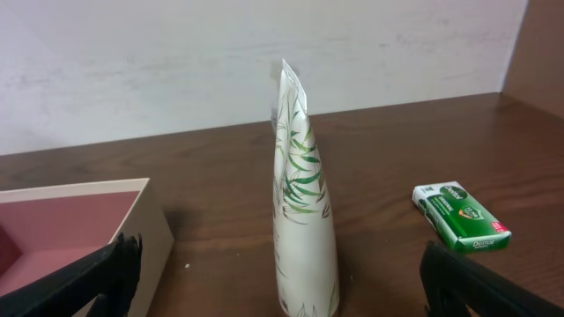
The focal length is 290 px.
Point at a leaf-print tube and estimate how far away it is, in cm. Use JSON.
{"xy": [304, 233], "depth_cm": 17.6}
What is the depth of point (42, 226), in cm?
31.3
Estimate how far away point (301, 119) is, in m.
0.152
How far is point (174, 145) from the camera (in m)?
0.555
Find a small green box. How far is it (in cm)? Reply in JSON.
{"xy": [471, 230], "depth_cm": 27.4}
